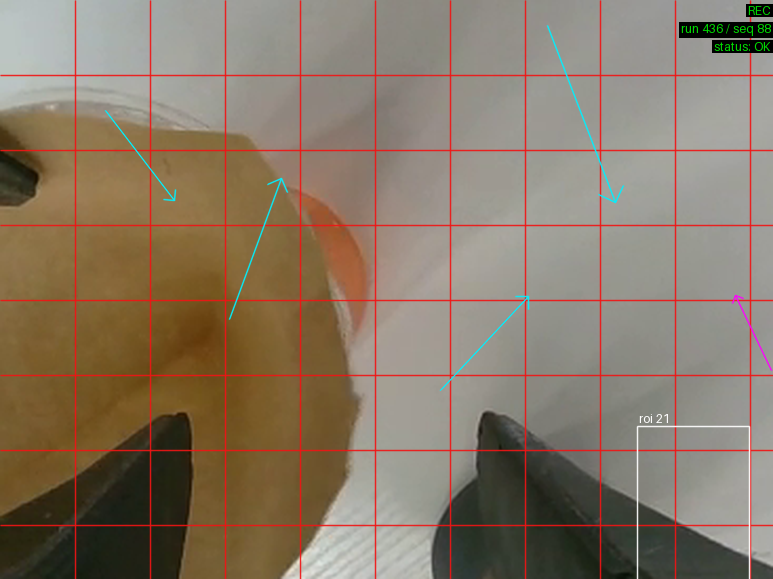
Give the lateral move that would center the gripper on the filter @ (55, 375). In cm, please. About 5.7 cm left.
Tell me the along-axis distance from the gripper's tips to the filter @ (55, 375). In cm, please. Roughly 2.0 cm ahead of the tips.
